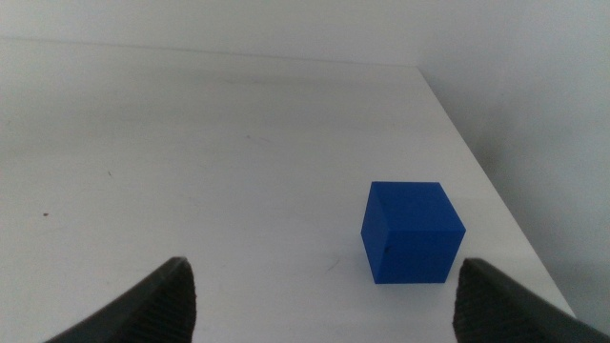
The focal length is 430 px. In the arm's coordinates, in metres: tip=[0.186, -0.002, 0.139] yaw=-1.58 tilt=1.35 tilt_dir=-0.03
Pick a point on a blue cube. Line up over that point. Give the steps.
Blue cube: pixel (412, 232)
Where the gripper would land: below the picture
Error right in the picture ≈ 0.068 m
Error up in the picture ≈ 0.126 m
Picture right, in the arm's axes = (cos(yaw), sin(yaw)) = (cos(-1.58), sin(-1.58)) = (-0.009, -1.000)
Picture up, in the arm's axes = (-sin(yaw), cos(yaw)) = (1.000, -0.009)
Move = error right × picture right + error up × picture up = 0.068 × (-0.009, -1.000) + 0.126 × (1.000, -0.009) = (0.125, -0.069) m
Goal = tip + move = (0.186, -0.002) + (0.125, -0.069) = (0.311, -0.071) m
Length of the move = √(0.125² + (-0.069)²) = 0.143 m
Already lined up (within 0.02 m)? 0.143 ≥ 0.02, so no
